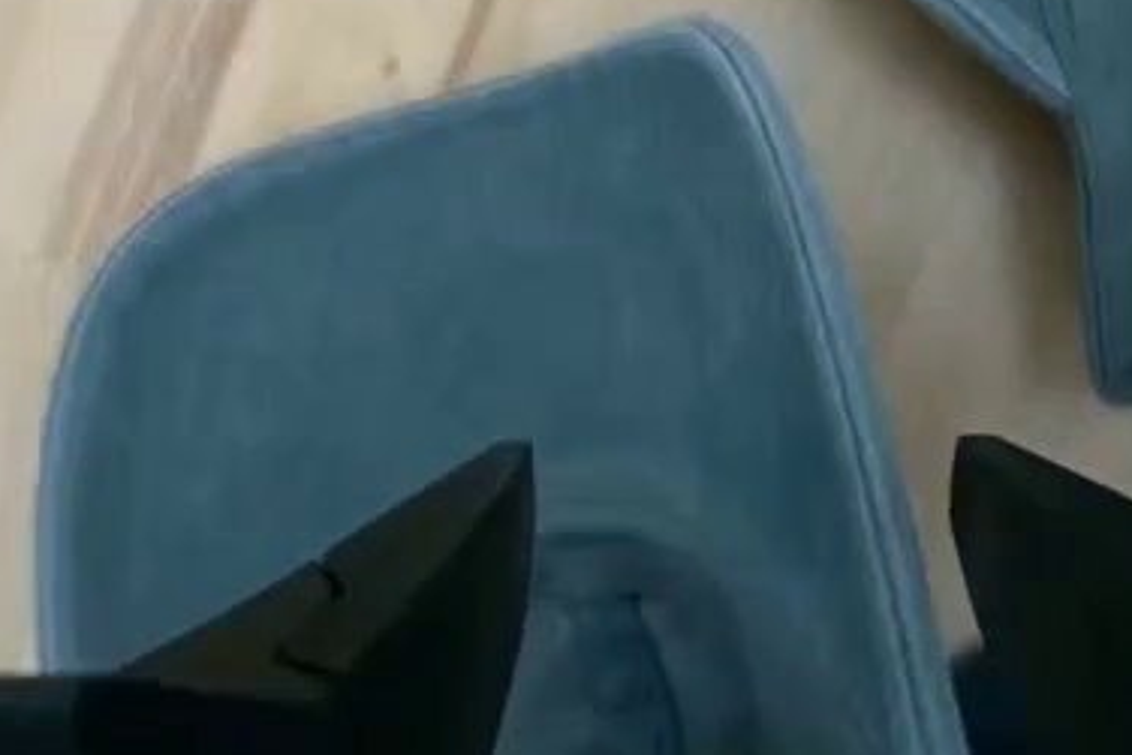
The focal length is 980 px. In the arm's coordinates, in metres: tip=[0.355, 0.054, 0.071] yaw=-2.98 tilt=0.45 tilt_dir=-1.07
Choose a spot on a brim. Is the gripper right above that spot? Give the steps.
Brim: at (492, 392)
Spot straight below the gripper: (759, 443)
Error right in the picture ≈ -0.049 m
Error up in the picture ≈ 0.008 m
Picture right, in the arm's axes = (cos(yaw), sin(yaw)) = (cos(-2.98), sin(-2.98)) = (-0.987, -0.161)
Picture up, in the arm's axes = (-sin(yaw), cos(yaw)) = (0.161, -0.987)
Move = error right * picture right + error up * picture up = -0.049 * (-0.987, -0.161) + 0.008 * (0.161, -0.987) = (0.050, 0.000) m
Goal = tip + move = (0.355, 0.054) + (0.050, 0.000) = (0.405, 0.054) m
Distance to move = sqrt(0.050^2 + 0.000^2) = 0.050 m
Lined up (within 0.02 m)? 0.050 >= 0.02, so no
